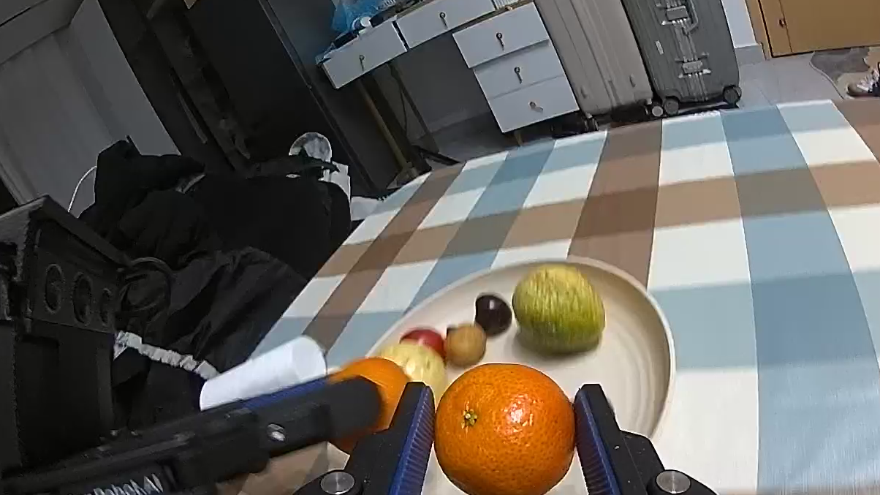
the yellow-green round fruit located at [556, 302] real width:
5 cm
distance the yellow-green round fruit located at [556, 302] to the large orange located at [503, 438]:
13 cm
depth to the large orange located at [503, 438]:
11 cm
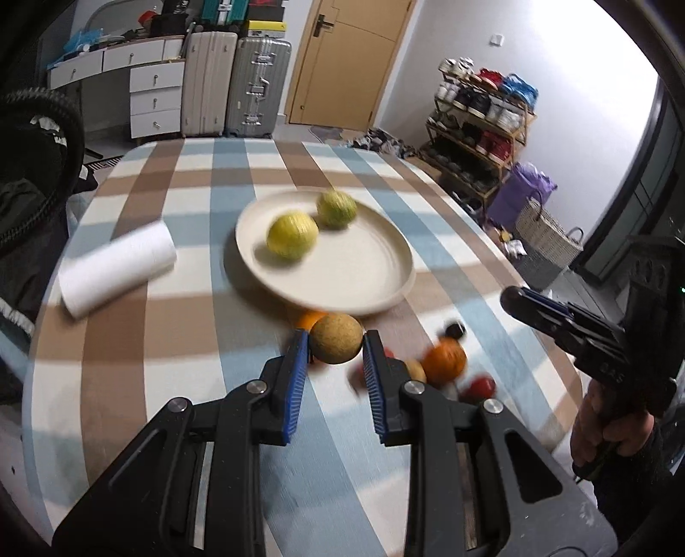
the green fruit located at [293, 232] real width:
5 cm
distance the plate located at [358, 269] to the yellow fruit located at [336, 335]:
18 cm
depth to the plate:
30 cm
